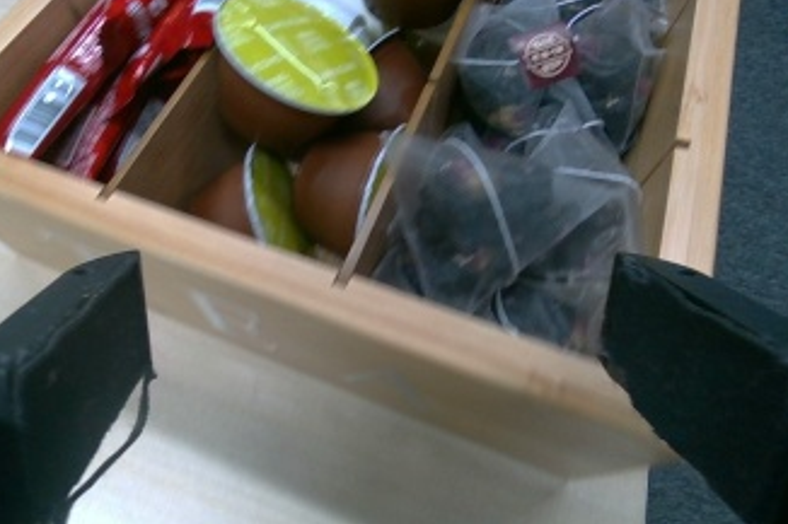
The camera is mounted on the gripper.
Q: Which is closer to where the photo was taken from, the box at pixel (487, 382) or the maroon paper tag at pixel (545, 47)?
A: Pretty sure it's the box.
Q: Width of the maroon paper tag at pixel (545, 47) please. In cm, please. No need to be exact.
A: roughly 2 centimeters
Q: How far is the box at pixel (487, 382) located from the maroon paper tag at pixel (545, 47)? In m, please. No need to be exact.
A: approx 0.12 meters
